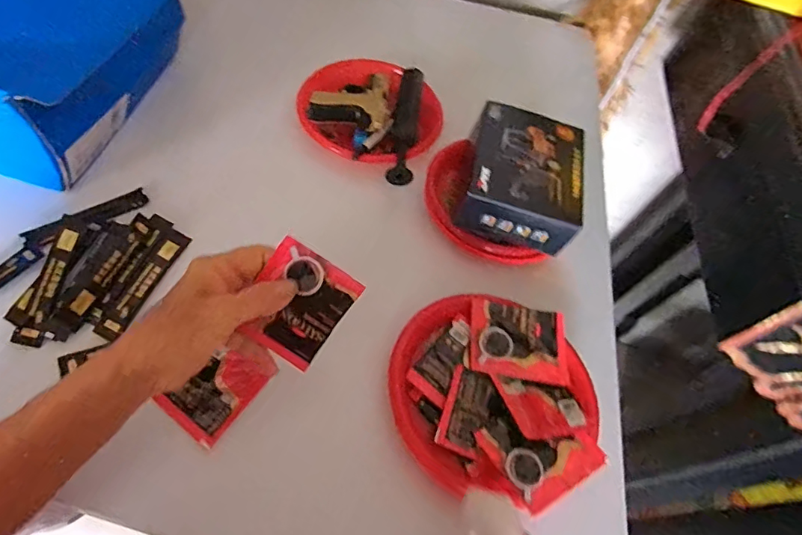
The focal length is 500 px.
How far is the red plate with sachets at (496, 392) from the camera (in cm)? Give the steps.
Endpoints: (515, 302), (516, 508)
Real size ~ 16.6 cm
Size in the image = sqrt((516 - 515)**2 + (508 - 302)**2) = 206 px
Distance from the camera = focal length * real size / size in the image = 500 * 16.6 / 206 = 40.3 cm
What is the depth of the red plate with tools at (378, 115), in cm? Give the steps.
Endpoints: (310, 76), (433, 144)
Real size ~ 16.0 cm
Size in the image = sqrt((433 - 310)**2 + (144 - 76)**2) = 141 px
Distance from the camera = focal length * real size / size in the image = 500 * 16.0 / 141 = 56.7 cm
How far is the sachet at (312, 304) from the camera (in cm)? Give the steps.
Endpoints: (327, 260), (266, 348)
Real size ~ 7.5 cm
Size in the image = sqrt((327 - 266)**2 + (348 - 260)**2) = 107 px
Distance from the camera = focal length * real size / size in the image = 500 * 7.5 / 107 = 35.0 cm
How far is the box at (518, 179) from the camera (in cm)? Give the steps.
Endpoints: (537, 113), (505, 245)
Real size ~ 13.0 cm
Size in the image = sqrt((537 - 505)**2 + (245 - 113)**2) = 136 px
Distance from the camera = focal length * real size / size in the image = 500 * 13.0 / 136 = 47.8 cm
